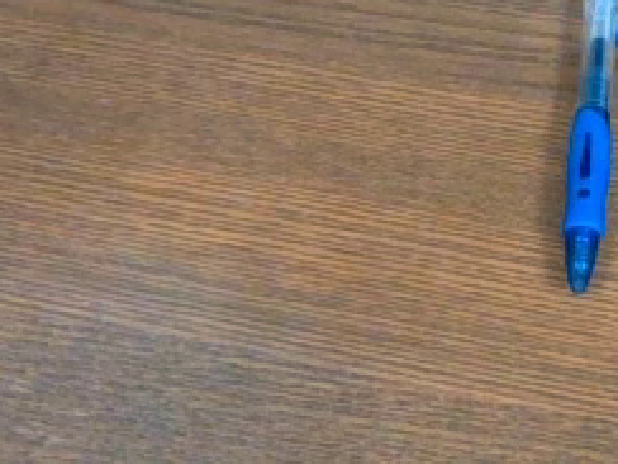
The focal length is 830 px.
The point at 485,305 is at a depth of 20.7 centimetres.
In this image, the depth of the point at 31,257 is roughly 22.8 centimetres.
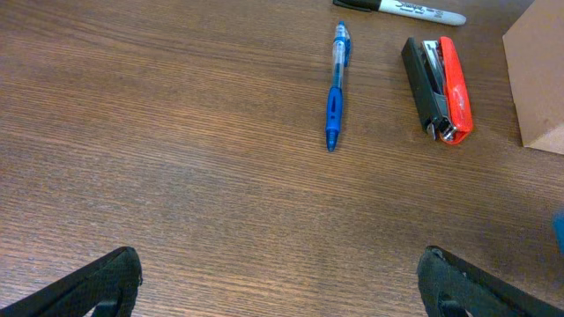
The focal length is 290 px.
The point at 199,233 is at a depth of 18.4 centimetres.
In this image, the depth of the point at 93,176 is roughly 19.8 centimetres.
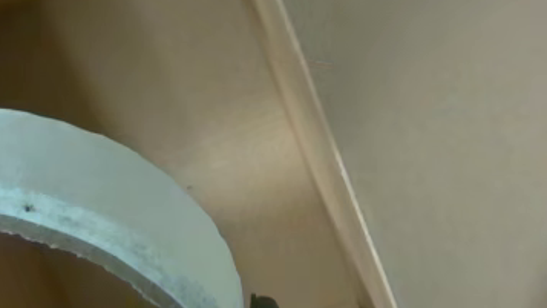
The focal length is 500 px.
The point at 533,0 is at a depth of 16.6 centimetres.
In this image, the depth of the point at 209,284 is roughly 8.0 centimetres.
